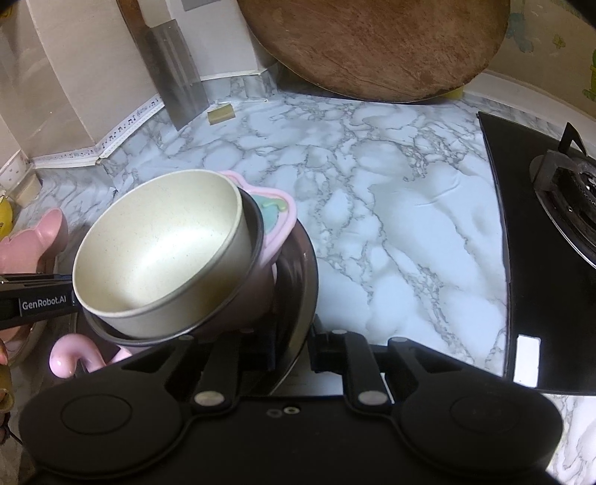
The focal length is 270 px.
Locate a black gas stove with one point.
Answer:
(551, 231)

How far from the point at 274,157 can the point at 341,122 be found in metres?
0.116

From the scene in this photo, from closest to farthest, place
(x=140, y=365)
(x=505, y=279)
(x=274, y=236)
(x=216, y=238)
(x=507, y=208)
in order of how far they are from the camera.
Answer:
(x=140, y=365) → (x=274, y=236) → (x=216, y=238) → (x=505, y=279) → (x=507, y=208)

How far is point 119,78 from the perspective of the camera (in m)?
0.298

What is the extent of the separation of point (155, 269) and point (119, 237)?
0.109 feet

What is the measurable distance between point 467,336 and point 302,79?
20.11 inches

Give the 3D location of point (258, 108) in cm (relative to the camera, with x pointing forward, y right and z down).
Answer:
(41.7, -5.6, -24.2)

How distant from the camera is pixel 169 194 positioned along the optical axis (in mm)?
163

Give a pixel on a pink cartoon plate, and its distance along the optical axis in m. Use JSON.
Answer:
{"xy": [278, 218], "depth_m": 0.134}

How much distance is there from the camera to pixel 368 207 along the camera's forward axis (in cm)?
25.5

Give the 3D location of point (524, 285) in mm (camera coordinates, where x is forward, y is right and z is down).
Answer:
(172, 196, 27)

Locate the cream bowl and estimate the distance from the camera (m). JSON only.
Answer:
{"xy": [164, 254], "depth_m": 0.170}

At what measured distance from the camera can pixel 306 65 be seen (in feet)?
1.161

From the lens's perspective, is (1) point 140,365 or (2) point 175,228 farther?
(2) point 175,228

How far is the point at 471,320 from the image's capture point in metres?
0.176

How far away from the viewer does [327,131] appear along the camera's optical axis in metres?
0.341

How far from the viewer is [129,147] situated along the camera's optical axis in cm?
35.4

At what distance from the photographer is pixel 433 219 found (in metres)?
0.235

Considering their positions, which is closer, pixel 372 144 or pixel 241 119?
pixel 372 144

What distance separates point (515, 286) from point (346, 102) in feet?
1.164
